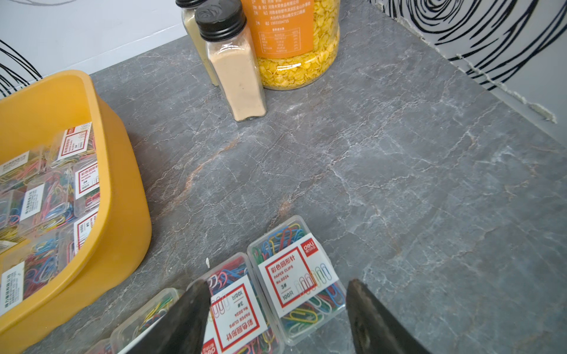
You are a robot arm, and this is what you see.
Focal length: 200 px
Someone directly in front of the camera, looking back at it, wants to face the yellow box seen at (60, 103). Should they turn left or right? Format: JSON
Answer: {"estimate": "right"}
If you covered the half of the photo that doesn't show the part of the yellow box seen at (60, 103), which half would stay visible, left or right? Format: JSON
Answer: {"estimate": "left"}
